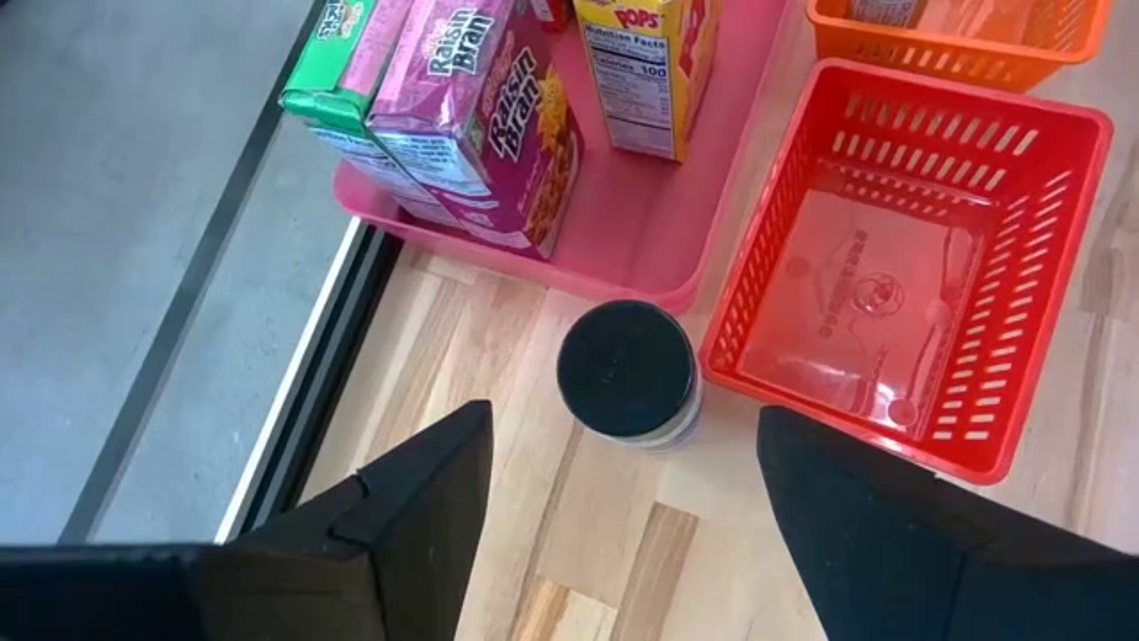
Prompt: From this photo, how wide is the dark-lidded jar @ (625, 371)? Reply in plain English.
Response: 4.4 cm

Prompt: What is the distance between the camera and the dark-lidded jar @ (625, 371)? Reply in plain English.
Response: About 18.2 cm from the camera.

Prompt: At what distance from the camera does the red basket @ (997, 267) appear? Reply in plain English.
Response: Looks like 25.3 cm.

